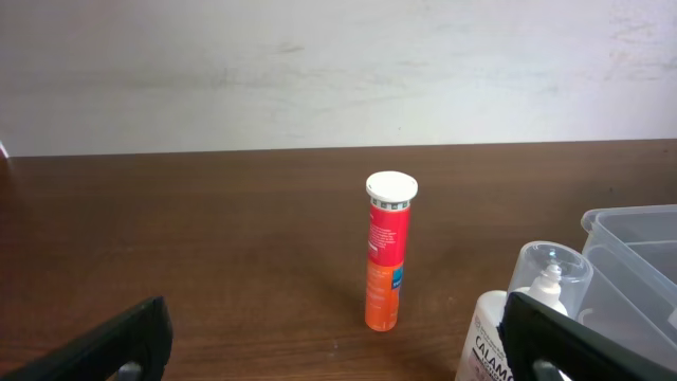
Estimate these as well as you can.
Question: Along the gripper's forward direction, how far do the fingertips have left to the container near (628,305)? (Unit: meters) Return JSON.
Answer: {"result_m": 0.109}

Question: right of the claw: the white lotion bottle? Return JSON.
Answer: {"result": true}

Question: How far forward must the end effector still travel before its fingertips draw even with the white lotion bottle? (Unit: meters) Return JSON.
Answer: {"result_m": 0.063}

Question: How far to the left or right of where the gripper is pointing is the container near (628,305)? (Unit: meters) Return JSON. Count right as positive.
Answer: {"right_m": 0.204}

